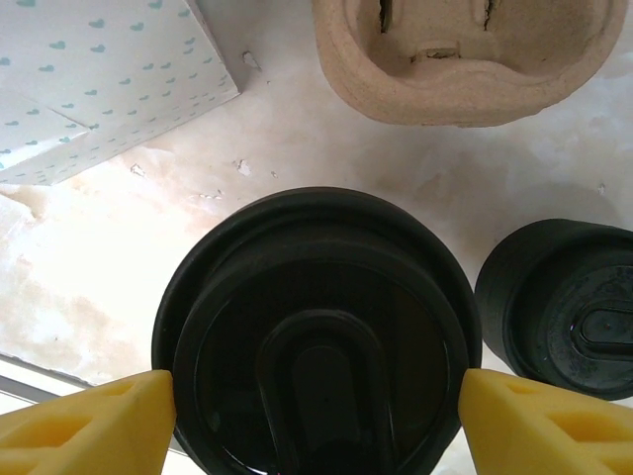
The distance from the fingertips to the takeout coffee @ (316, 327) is 1.7 centimetres.
